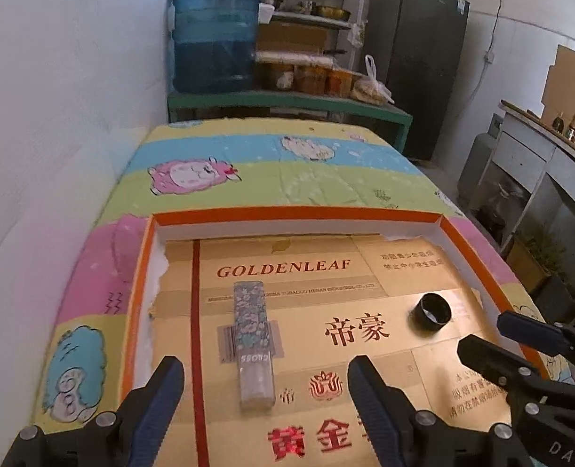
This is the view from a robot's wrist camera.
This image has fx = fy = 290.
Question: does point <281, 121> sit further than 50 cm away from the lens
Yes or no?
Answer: yes

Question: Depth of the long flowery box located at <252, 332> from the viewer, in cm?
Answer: 16 cm

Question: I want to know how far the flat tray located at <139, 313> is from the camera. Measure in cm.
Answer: 16 cm

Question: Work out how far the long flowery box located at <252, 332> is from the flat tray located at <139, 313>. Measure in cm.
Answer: 8 cm

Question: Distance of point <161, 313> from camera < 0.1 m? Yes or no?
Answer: no

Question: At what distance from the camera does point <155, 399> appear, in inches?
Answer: 3 in

